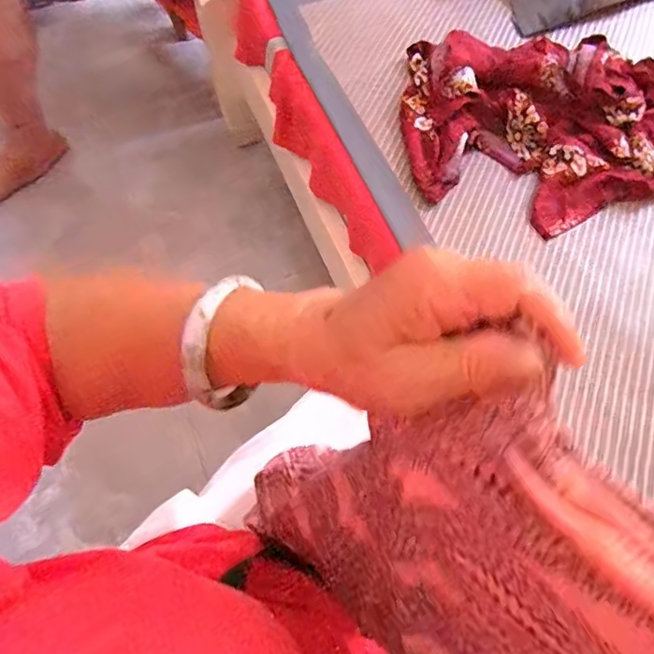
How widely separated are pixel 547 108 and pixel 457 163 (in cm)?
14.4

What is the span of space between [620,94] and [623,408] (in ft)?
1.273

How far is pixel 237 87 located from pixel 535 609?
1.104 metres

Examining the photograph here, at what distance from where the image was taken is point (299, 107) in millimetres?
709

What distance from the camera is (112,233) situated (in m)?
1.269

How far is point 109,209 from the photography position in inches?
49.11

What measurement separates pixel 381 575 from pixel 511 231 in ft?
1.363

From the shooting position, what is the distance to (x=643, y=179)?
59.4 centimetres

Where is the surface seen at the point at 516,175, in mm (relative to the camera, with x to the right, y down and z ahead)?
(240, -192, 634)

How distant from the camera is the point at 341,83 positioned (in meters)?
0.809

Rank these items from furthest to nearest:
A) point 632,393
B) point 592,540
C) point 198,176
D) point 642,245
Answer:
1. point 198,176
2. point 642,245
3. point 632,393
4. point 592,540

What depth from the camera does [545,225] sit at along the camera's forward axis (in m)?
0.593

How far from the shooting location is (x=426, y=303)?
0.691ft

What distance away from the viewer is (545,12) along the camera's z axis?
70.2cm

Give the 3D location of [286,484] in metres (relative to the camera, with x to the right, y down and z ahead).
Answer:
(-0.029, 0.119, 0.434)

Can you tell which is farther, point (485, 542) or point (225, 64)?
point (225, 64)

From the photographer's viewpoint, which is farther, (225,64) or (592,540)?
(225,64)

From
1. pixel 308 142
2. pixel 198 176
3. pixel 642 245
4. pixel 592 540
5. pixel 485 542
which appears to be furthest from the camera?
pixel 198 176

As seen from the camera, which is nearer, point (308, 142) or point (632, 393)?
point (632, 393)

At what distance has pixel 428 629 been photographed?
32.2cm

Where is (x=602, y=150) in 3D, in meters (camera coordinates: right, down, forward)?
(0.344, -0.221, 0.615)

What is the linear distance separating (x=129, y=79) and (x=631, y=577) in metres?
1.455

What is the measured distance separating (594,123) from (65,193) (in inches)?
42.98
